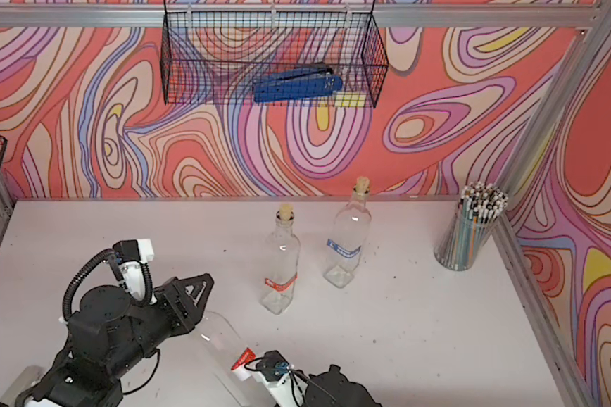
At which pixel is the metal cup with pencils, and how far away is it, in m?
(457, 248), 1.057 m
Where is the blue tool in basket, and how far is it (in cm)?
(298, 84), 92.2 cm
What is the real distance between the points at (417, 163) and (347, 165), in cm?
16.2
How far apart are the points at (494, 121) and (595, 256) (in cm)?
34.6
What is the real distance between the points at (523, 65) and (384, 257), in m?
0.458
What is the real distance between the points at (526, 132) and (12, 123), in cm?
110.4
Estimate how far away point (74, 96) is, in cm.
105.9
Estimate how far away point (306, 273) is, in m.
1.103
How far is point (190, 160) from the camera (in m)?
1.185
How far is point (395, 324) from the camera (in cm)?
102.8
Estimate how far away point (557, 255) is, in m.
1.070
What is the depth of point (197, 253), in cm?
113.9
